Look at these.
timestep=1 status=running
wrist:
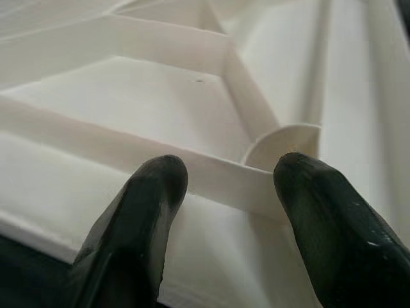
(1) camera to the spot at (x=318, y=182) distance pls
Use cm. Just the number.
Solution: 7.1
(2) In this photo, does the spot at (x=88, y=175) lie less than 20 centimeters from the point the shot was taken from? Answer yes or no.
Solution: Yes.
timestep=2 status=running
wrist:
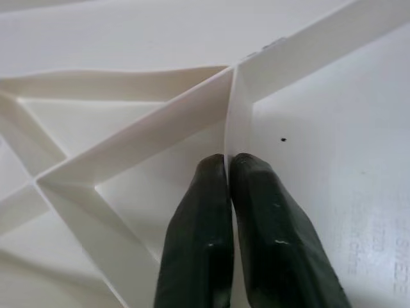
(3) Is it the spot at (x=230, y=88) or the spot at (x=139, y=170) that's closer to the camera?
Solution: spot at (x=230, y=88)
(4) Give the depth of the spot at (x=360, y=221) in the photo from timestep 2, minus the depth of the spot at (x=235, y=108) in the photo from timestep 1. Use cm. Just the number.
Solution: -8.1
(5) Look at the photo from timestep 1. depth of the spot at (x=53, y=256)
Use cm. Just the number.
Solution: 9.9
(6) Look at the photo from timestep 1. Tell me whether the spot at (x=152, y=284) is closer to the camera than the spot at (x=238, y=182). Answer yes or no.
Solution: Yes.
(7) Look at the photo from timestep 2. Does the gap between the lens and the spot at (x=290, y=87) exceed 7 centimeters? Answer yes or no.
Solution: Yes.
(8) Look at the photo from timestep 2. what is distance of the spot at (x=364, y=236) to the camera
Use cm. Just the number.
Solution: 9.2
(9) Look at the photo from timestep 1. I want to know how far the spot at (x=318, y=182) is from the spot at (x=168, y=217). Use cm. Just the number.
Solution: 4.4
